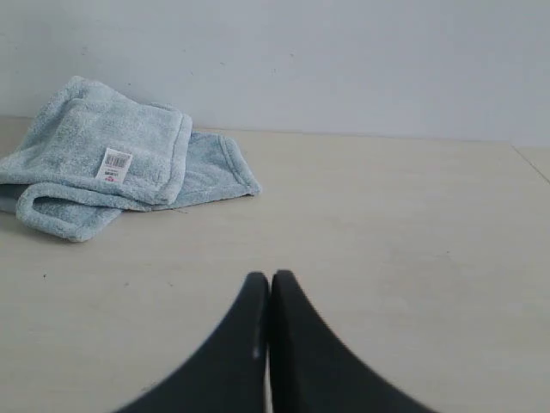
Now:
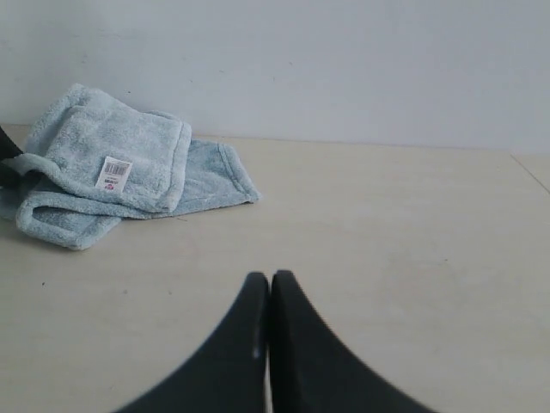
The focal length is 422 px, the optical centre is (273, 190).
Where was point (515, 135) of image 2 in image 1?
[517, 127]
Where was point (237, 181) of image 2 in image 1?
[238, 174]
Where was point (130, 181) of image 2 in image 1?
[130, 173]
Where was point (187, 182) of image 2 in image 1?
[188, 175]
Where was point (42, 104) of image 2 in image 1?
[42, 96]
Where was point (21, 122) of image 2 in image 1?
[21, 115]
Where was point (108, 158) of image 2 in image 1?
[109, 150]
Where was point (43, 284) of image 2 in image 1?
[44, 275]
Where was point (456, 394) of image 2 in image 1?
[456, 385]
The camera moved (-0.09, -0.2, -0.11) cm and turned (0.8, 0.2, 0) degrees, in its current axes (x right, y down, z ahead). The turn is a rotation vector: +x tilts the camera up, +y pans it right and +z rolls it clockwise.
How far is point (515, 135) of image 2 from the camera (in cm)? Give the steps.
Same point in image 1: (517, 127)
Lens distortion: small
Corrected for the turn = (517, 127) rotated by (-0.8, -0.2, 0) degrees = (515, 133)
Parallax in y = 133 − 135 = -2 px, too small to triangulate
Estimated depth ≈ 68.4 cm
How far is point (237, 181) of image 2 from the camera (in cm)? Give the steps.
Same point in image 1: (238, 174)
Lens distortion: small
Corrected for the turn = (238, 174) rotated by (-0.8, -0.2, 0) degrees = (237, 180)
Parallax in y = 180 − 181 = -1 px, too small to triangulate
Estimated depth ≈ 54.1 cm
